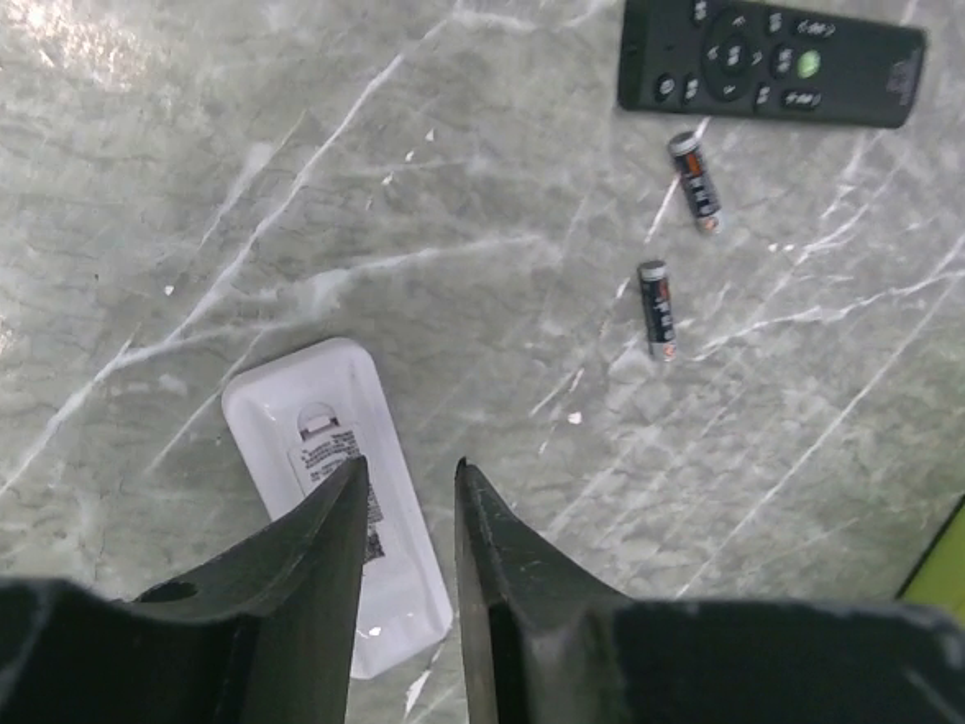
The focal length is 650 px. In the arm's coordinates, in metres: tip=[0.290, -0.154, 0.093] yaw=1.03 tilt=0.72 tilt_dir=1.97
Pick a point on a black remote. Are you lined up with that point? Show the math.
Black remote: at (696, 56)
Going straight down, the gripper lands at: (331, 399)
Gap right in the image ≈ 0.135 m
Gap up in the image ≈ 0.107 m
Image right, in the arm's axes = (cos(yaw), sin(yaw)) = (cos(1.03), sin(1.03)) = (0.515, 0.857)
Image up, in the arm's axes = (-sin(yaw), cos(yaw)) = (-0.857, 0.515)
Move = gap right · image right + gap up · image up = 0.135 · (0.515, 0.857) + 0.107 · (-0.857, 0.515) = (-0.022, 0.171) m
Goal = tip + move = (0.290, -0.154) + (-0.022, 0.171) = (0.268, 0.017) m
Length of the move = √((-0.022)² + 0.171²) = 0.172 m
Lined up (within 0.02 m)? 0.172 ≥ 0.02, so no
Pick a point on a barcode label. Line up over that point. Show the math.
Barcode label: at (320, 455)
Going straight down, the gripper lands at: (331, 399)
Gap right in the image ≈ -0.004 m
Gap up in the image ≈ -0.018 m
Image right, in the arm's axes = (cos(yaw), sin(yaw)) = (cos(1.03), sin(1.03)) = (0.515, 0.857)
Image up, in the arm's axes = (-sin(yaw), cos(yaw)) = (-0.857, 0.515)
Move = gap right · image right + gap up · image up = -0.004 · (0.515, 0.857) + (-0.018) · (-0.857, 0.515) = (0.013, -0.013) m
Goal = tip + move = (0.290, -0.154) + (0.013, -0.013) = (0.303, -0.167) m
Length of the move = √(0.013² + (-0.013)²) = 0.018 m
Lined up already (within 0.02 m)? 0.018 < 0.02, so yes
